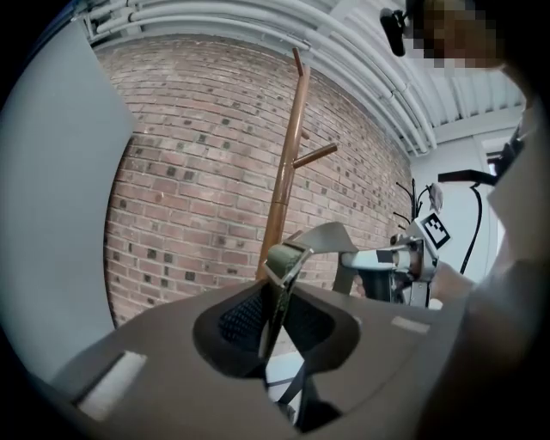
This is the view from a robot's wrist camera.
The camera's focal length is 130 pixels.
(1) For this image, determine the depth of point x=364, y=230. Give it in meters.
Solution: 0.818 m
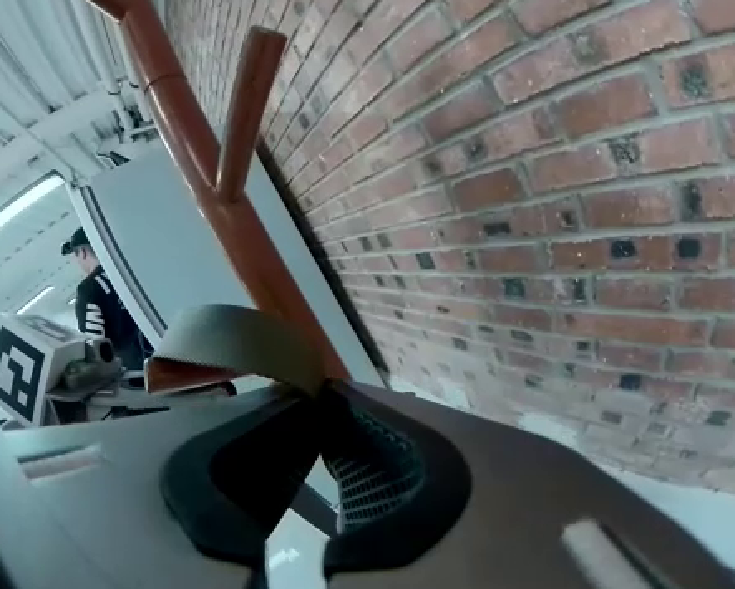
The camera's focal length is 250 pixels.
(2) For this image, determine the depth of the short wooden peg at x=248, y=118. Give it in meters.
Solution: 0.091 m
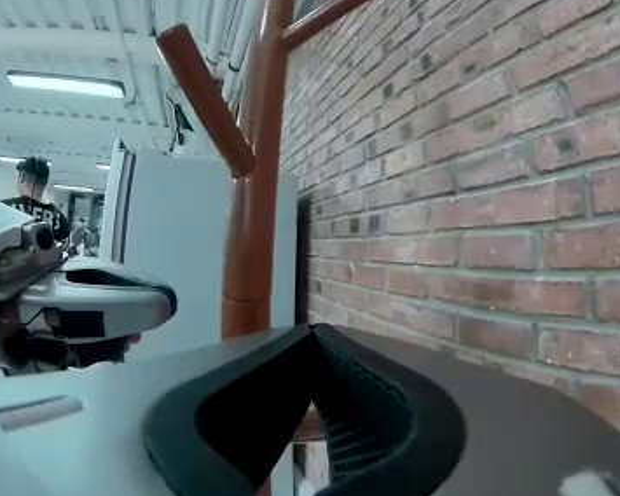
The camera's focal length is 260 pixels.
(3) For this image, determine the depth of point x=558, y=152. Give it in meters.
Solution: 0.223 m
